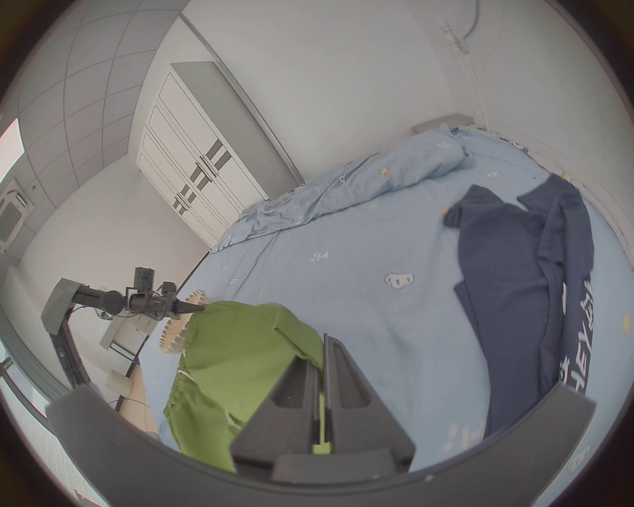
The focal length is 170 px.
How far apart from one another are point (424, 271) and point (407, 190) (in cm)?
31.5

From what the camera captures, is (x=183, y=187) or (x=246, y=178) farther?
(x=183, y=187)

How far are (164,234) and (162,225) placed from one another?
12.9 cm

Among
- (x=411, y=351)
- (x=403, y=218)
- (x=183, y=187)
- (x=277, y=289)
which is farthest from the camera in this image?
(x=183, y=187)

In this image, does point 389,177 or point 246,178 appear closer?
point 389,177

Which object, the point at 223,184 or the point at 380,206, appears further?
the point at 223,184

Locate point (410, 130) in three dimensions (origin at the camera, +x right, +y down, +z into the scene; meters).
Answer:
(0.740, -0.971, 1.054)

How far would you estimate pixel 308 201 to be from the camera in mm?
694

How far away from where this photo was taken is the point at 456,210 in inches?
10.97

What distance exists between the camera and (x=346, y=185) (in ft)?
1.964

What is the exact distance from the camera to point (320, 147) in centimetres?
141.0

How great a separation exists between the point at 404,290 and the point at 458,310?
93 millimetres

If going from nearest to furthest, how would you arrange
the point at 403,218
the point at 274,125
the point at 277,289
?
the point at 403,218
the point at 277,289
the point at 274,125

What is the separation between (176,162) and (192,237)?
1193mm

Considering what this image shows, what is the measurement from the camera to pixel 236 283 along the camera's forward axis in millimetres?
614

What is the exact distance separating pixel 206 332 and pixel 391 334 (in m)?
0.384

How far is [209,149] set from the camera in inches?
44.82

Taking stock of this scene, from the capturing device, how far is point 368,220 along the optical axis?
466mm

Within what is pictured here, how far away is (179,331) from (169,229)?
7.066 ft

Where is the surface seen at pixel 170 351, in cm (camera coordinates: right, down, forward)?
(-46.0, 30.6, 39.1)

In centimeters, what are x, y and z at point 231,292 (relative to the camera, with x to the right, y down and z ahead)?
(-30.7, 14.1, 57.8)

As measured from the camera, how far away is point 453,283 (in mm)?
224

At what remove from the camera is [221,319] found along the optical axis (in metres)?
0.339
